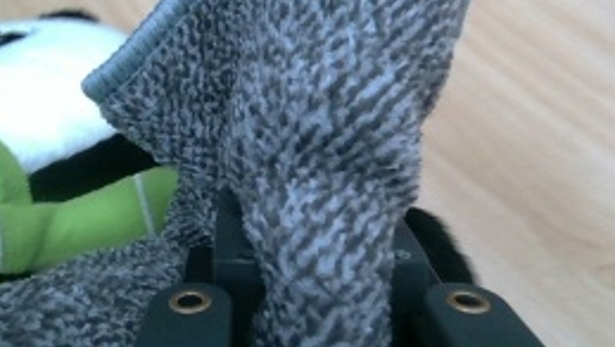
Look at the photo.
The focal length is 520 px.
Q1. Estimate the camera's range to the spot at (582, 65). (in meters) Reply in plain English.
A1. The spot at (582, 65) sits 0.279 m from the camera.

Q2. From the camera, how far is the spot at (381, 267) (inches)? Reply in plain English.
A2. The camera sees the spot at (381, 267) at a depth of 2.9 in.

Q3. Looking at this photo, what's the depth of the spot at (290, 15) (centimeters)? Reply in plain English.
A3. Looking through the camera, the spot at (290, 15) is about 8.1 cm away.

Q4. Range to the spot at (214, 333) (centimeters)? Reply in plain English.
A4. The camera sees the spot at (214, 333) at a depth of 6.4 cm.

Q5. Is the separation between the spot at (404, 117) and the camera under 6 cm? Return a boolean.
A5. False

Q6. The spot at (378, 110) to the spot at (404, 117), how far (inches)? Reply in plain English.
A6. Taking depth into account, the spot at (378, 110) and the spot at (404, 117) are 0.2 in apart.

